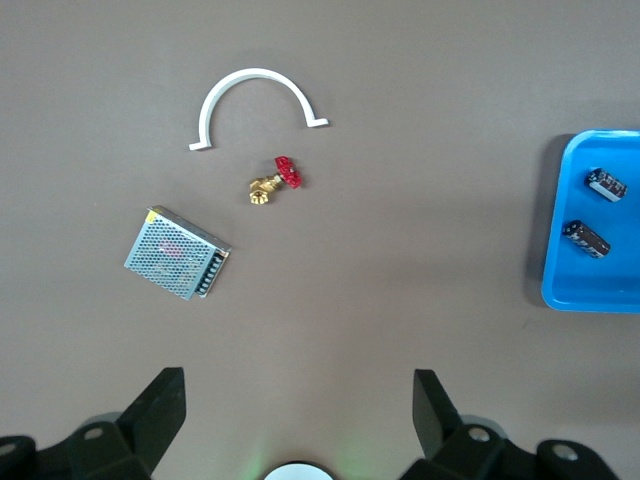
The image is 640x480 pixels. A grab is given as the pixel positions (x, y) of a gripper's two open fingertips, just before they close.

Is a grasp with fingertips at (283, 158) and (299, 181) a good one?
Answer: No

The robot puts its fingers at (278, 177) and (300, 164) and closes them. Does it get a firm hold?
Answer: Yes

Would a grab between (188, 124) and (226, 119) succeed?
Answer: Yes

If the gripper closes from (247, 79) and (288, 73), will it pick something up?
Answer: No

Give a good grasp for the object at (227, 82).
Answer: [[245, 64], [250, 87]]

